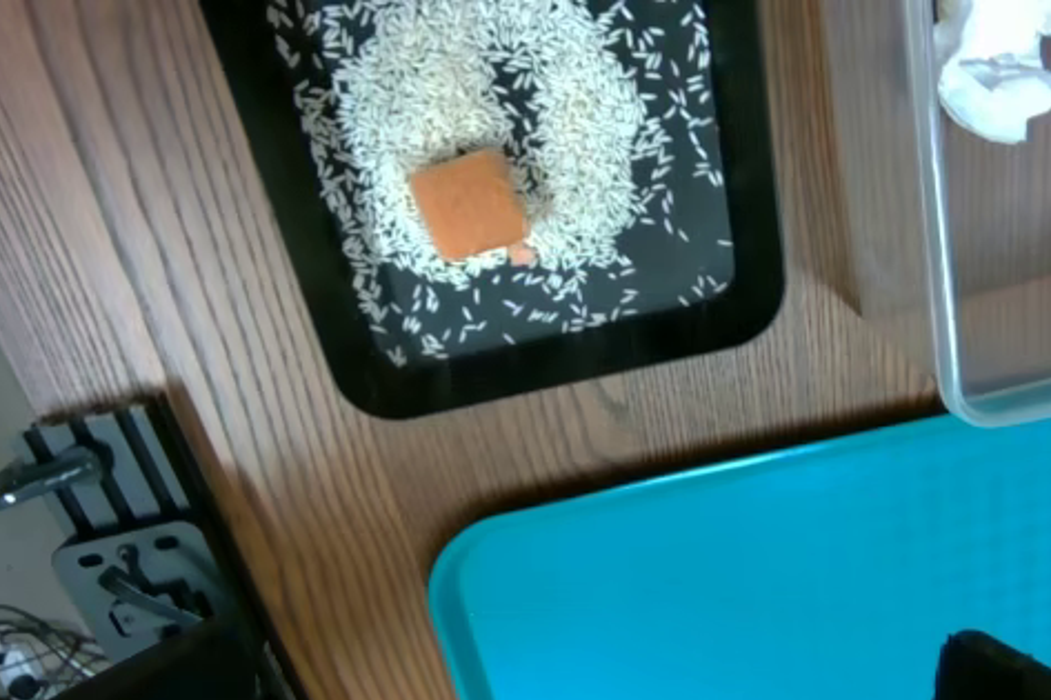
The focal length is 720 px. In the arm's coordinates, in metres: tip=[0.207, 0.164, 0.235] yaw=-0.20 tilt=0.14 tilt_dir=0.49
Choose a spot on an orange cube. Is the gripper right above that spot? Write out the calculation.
Orange cube: at (467, 201)
Going straight down, the gripper lands at: (534, 284)
Offset right in the image ≈ -0.026 m
Offset up in the image ≈ 0.038 m
Image right, in the arm's axes = (cos(yaw), sin(yaw)) = (cos(-0.20), sin(-0.20)) = (0.980, -0.199)
Image up, in the arm's axes = (-sin(yaw), cos(yaw)) = (0.199, 0.980)
Move = offset right · image right + offset up · image up = -0.026 · (0.980, -0.199) + 0.038 · (0.199, 0.980) = (-0.018, 0.042) m
Target = tip + move = (0.207, 0.164) + (-0.018, 0.042) = (0.189, 0.206) m
Length of the move = √((-0.018)² + 0.042²) = 0.046 m
Lined up (within 0.02 m)? 0.046 ≥ 0.02, so no
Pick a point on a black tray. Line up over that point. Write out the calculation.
Black tray: at (398, 392)
Going straight down, the gripper lands at: (534, 284)
Offset right in the image ≈ -0.062 m
Offset up in the image ≈ -0.047 m
Image right, in the arm's axes = (cos(yaw), sin(yaw)) = (cos(-0.20), sin(-0.20)) = (0.980, -0.199)
Image up, in the arm's axes = (-sin(yaw), cos(yaw)) = (0.199, 0.980)
Move = offset right · image right + offset up · image up = -0.062 · (0.980, -0.199) + (-0.047) · (0.199, 0.980) = (-0.070, -0.034) m
Target = tip + move = (0.207, 0.164) + (-0.070, -0.034) = (0.137, 0.130) m
Length of the move = √((-0.070)² + (-0.034)²) = 0.078 m
Lined up before moving (within 0.02 m)? 0.078 ≥ 0.02, so no
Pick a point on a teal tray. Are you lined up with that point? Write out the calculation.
Teal tray: at (698, 618)
Going straight down, the gripper lands at: (534, 284)
Offset right in the image ≈ 0.086 m
Offset up in the image ≈ -0.187 m
Image right, in the arm's axes = (cos(yaw), sin(yaw)) = (cos(-0.20), sin(-0.20)) = (0.980, -0.199)
Image up, in the arm's axes = (-sin(yaw), cos(yaw)) = (0.199, 0.980)
Move = offset right · image right + offset up · image up = 0.086 · (0.980, -0.199) + (-0.187) · (0.199, 0.980) = (0.047, -0.200) m
Target = tip + move = (0.207, 0.164) + (0.047, -0.200) = (0.254, -0.036) m
Length of the move = √(0.047² + (-0.200)²) = 0.205 m
Lined up (within 0.02 m)? 0.205 ≥ 0.02, so no
